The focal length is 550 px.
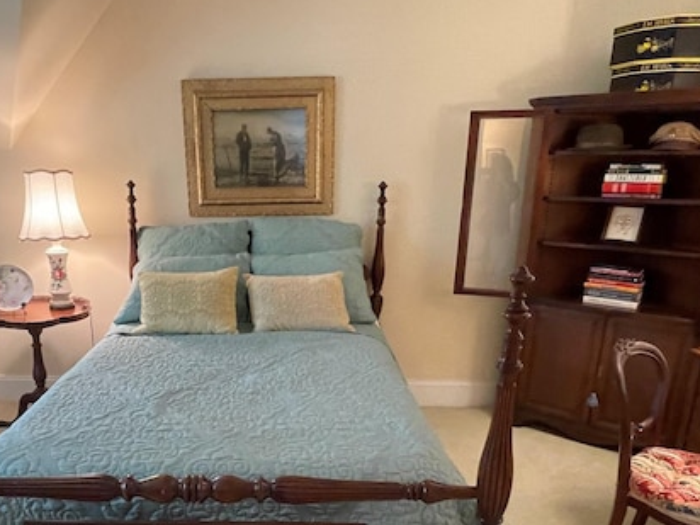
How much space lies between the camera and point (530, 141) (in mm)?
3131

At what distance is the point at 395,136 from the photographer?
3.19 metres

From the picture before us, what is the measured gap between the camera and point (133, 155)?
307 centimetres

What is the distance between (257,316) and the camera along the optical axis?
2585 millimetres

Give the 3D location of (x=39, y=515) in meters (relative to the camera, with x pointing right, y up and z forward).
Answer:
(-0.77, -0.63, 1.23)

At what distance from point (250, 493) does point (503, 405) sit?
59 centimetres

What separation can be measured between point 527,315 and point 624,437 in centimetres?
94

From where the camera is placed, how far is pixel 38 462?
1.29 metres

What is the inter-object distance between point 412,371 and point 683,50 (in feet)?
6.64

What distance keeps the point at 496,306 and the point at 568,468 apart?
102cm

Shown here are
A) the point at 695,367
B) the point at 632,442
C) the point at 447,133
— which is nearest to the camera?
the point at 632,442

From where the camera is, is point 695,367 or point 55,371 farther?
point 55,371

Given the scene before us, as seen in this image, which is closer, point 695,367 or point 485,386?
point 695,367

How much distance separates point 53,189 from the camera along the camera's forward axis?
9.04 feet

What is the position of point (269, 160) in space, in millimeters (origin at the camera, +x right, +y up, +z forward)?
(-462, 560, 3123)

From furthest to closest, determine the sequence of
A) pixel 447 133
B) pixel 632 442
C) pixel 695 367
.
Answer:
1. pixel 447 133
2. pixel 695 367
3. pixel 632 442

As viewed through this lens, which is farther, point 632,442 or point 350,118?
point 350,118

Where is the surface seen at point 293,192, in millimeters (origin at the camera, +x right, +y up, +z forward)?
(-333, 385, 3157)

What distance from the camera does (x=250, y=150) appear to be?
3.10m

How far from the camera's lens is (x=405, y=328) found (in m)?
3.38

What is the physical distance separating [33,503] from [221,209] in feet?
6.92

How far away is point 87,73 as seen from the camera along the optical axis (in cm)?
296

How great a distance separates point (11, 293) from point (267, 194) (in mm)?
1485
